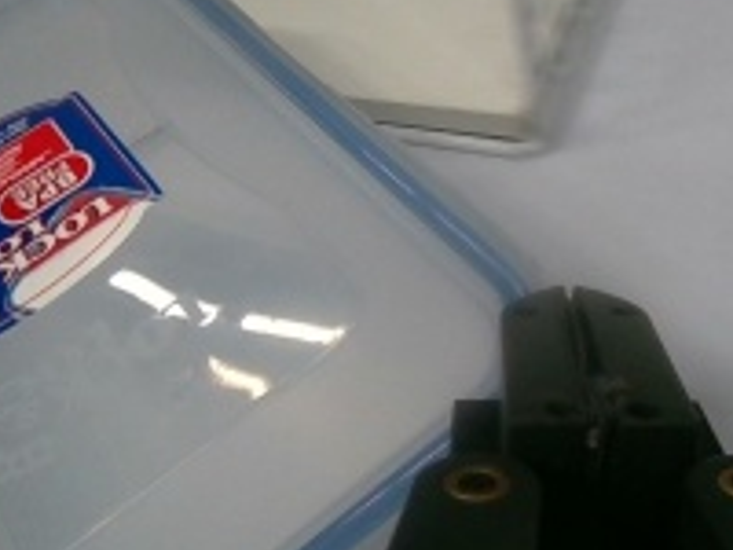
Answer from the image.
Prompt: Would you say pixel (694, 23) is behind pixel (507, 489), depth-wise, from the camera's view?
Options: No | Yes
Response: Yes

Prompt: Would you say pixel (280, 460) is behind pixel (588, 379), depth-wise, from the camera's view?
Options: Yes | No
Response: Yes

Prompt: Would you say pixel (426, 5) is behind pixel (210, 478), depth-wise, from the camera's view?
Options: Yes | No
Response: Yes

Prompt: For this image, determine the depth of pixel (716, 540).
Options: 38 millimetres | 63 millimetres
Response: 63 millimetres

